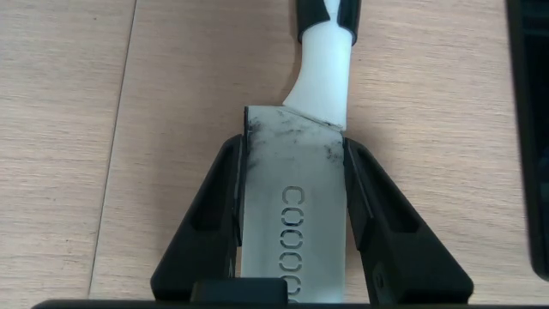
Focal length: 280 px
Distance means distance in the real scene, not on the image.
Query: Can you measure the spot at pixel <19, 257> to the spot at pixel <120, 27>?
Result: around 126 millimetres
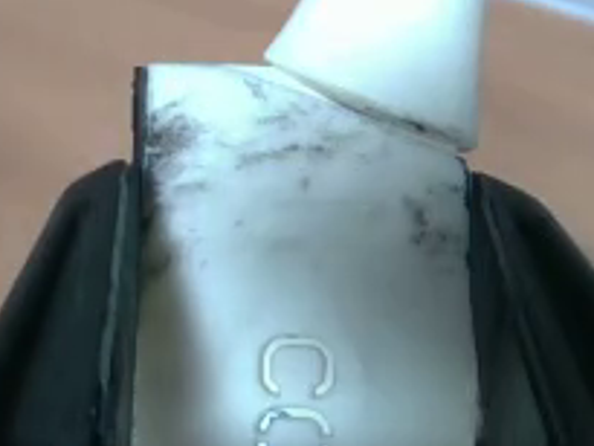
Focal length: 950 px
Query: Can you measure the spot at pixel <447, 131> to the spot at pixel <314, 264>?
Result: around 24 millimetres
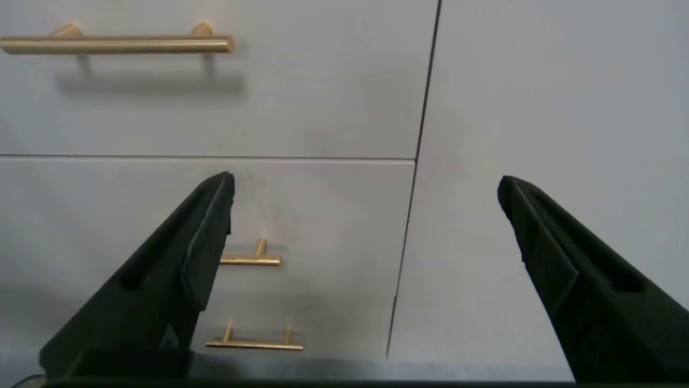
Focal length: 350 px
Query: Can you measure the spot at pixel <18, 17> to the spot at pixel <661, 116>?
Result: around 479 millimetres
